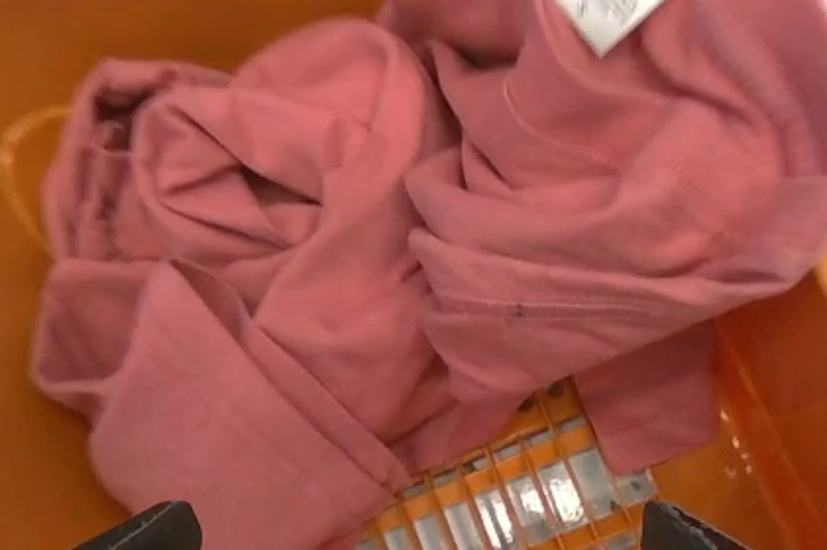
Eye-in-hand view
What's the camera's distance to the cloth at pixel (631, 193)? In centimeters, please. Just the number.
19.7
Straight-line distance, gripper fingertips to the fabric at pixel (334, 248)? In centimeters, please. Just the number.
14.6
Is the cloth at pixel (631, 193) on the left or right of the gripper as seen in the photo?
right
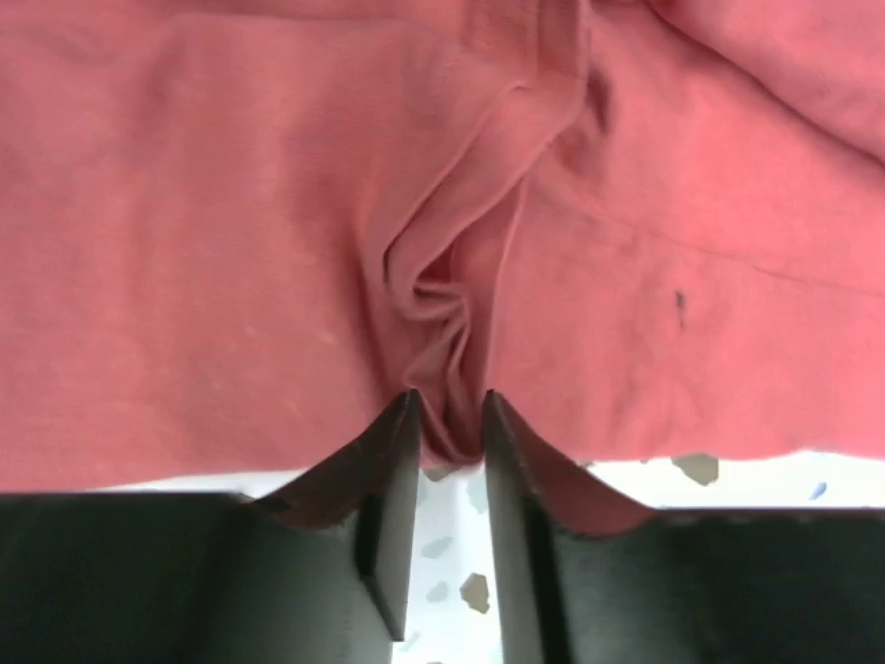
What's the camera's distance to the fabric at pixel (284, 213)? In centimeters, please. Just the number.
14.9
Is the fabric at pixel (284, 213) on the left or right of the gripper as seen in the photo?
left
